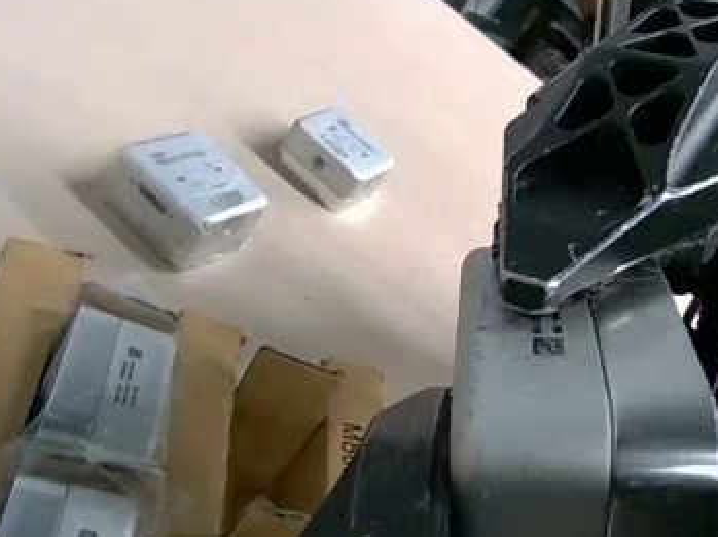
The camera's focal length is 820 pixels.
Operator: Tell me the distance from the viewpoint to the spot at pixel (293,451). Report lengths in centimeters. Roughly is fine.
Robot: It's about 23 centimeters away.
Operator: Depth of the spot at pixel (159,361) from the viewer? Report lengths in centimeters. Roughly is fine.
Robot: The depth is 20 centimeters.
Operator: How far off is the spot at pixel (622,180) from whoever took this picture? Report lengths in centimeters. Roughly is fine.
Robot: Its depth is about 8 centimeters.
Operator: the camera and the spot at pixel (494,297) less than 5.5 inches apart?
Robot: Yep
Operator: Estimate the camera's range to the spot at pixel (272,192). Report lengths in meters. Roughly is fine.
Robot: Maybe 0.36 meters.
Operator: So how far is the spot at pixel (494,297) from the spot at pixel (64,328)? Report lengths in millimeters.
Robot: ~142 millimeters
